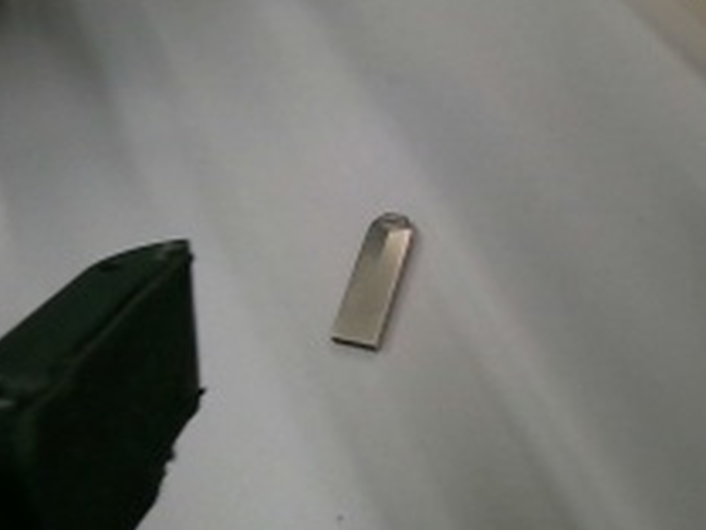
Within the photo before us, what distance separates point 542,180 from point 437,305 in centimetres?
4.8

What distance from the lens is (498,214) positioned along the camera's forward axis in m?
0.199

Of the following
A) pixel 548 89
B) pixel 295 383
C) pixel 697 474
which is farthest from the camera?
pixel 548 89

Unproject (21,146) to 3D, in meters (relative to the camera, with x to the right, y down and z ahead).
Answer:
(-0.106, -0.039, 0.246)

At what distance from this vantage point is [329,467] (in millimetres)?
175

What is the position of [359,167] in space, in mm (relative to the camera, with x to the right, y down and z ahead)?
(2, -29, 216)

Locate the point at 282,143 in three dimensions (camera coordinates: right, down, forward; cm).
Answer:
(-2.1, -3.7, 22.6)

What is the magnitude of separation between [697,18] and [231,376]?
17.6 centimetres

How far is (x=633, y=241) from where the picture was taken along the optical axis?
186 mm

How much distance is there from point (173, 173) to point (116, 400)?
16.4 centimetres

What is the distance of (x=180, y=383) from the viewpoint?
0.086 m

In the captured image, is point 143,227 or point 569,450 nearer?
point 569,450

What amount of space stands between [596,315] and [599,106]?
2.68 inches

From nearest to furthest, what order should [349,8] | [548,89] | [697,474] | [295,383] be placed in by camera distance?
1. [697,474]
2. [295,383]
3. [548,89]
4. [349,8]

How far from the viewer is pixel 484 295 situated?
188 mm

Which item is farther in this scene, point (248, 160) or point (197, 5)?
point (197, 5)

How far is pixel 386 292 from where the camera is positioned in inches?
7.49

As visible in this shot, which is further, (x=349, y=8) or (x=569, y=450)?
(x=349, y=8)

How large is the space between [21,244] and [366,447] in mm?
123

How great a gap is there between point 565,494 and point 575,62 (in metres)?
0.129

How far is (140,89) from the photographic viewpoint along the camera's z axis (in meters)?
0.249

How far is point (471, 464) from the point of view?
168 millimetres

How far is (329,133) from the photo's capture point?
8.83 inches
